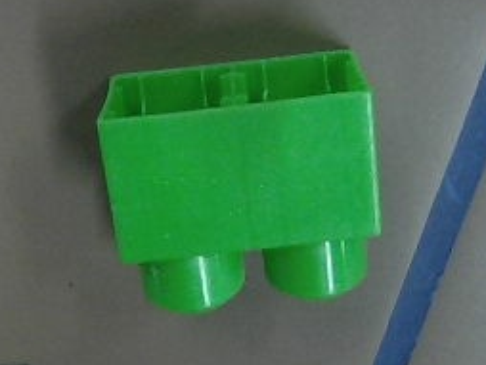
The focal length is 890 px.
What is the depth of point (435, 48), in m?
0.228
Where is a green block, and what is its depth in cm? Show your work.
Pixel: (232, 159)
Endpoints: (111, 199), (376, 169)
Span in the image = √((376 - 111)² + (199 - 169)²) = 267 px
Physical span ≈ 6.0 cm
Depth = focal length · physical span / span in the image = 890 · 6.0 / 267 = 20.0 cm
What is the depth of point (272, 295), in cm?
24.9
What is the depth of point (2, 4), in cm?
22.3
